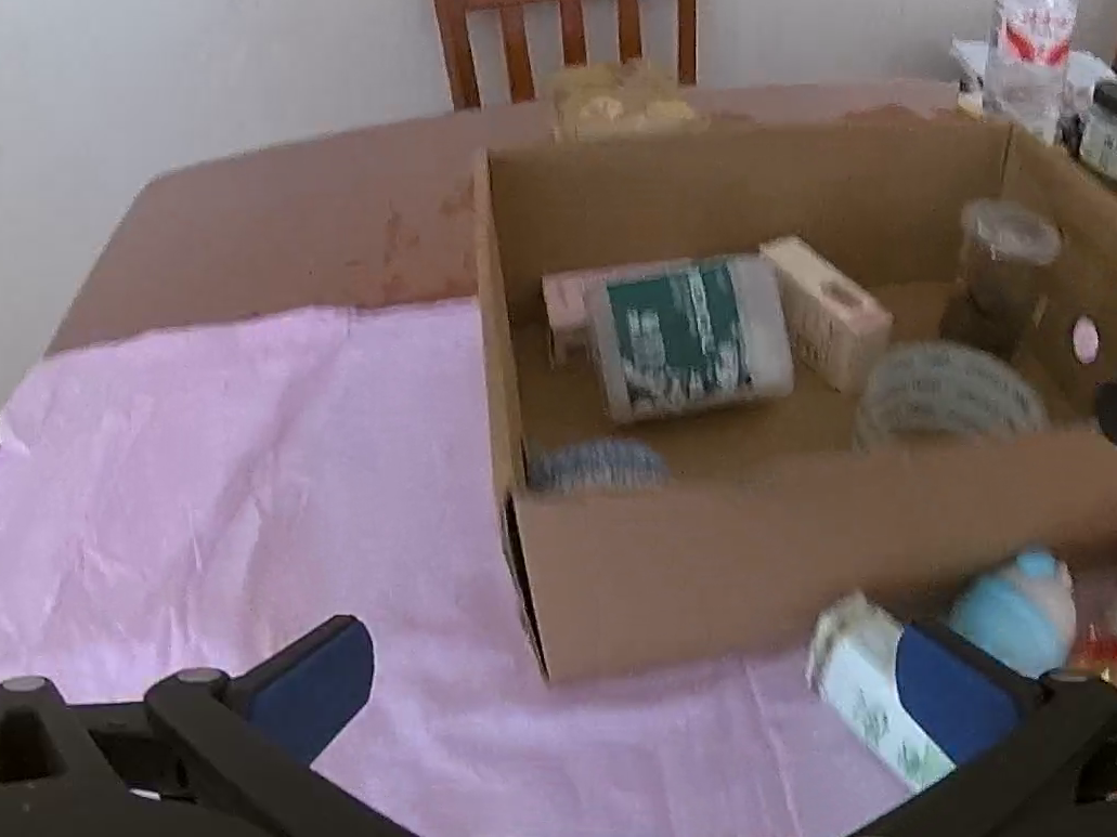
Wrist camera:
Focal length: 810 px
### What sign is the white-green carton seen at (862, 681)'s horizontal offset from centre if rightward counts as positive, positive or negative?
positive

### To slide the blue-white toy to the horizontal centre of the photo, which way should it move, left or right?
left

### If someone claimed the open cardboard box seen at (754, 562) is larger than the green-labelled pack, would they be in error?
no

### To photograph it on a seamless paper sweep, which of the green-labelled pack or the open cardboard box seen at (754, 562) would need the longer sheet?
the open cardboard box

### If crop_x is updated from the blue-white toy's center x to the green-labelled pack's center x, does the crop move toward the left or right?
left

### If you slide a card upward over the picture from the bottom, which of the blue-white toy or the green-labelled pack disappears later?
the green-labelled pack

